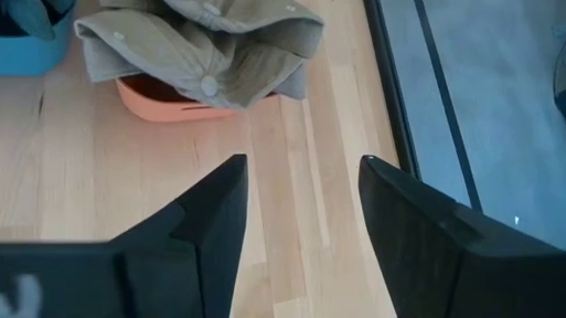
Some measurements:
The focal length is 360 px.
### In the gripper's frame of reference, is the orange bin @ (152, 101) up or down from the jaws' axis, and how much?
down 1.7 in

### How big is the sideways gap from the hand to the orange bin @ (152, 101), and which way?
left 4.4 in

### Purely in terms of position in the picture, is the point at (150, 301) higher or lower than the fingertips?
lower

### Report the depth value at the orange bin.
12.5 in

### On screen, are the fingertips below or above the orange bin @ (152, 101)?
below

